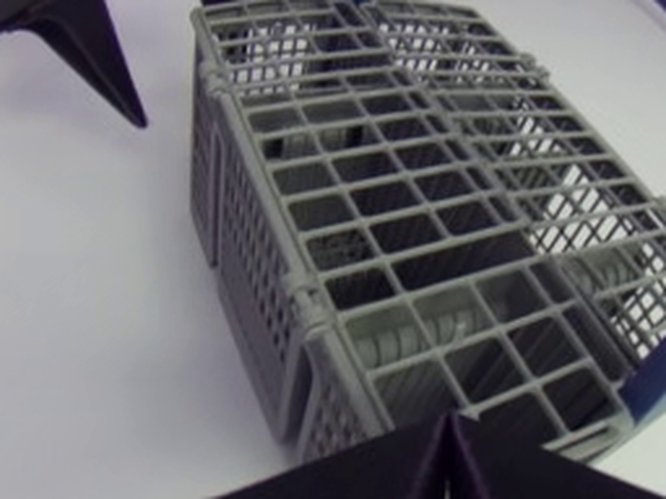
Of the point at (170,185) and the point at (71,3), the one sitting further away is the point at (170,185).
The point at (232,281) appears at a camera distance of 9.8 in.
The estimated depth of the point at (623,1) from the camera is 29.3 in.
